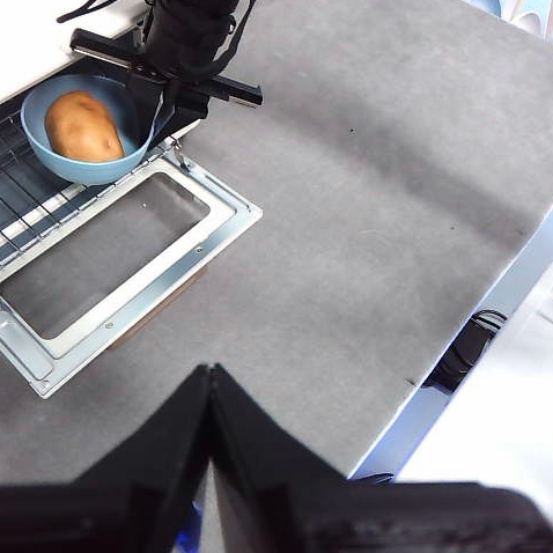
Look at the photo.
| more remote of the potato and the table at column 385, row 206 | table |
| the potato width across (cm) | 6.5 |
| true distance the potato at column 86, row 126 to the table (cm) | 36.0 |
